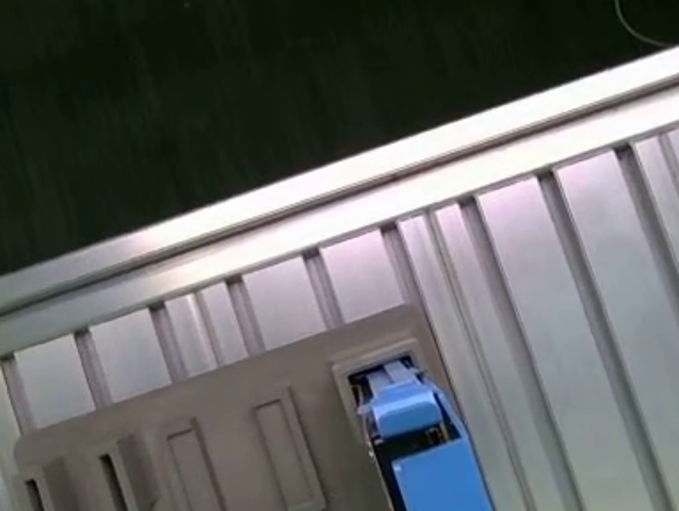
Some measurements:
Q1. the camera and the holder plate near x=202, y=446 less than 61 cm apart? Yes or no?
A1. Yes

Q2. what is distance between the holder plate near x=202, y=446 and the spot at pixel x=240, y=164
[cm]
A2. Around 87.6 cm, point to point.

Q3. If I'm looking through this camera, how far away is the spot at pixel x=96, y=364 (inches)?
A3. 13.5 in from the camera.

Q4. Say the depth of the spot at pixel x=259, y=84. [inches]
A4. Somewhere near 46.1 in.

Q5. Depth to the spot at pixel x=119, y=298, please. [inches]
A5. It's 13.4 in away.

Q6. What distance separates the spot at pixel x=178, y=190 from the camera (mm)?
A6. 1159 mm or so.

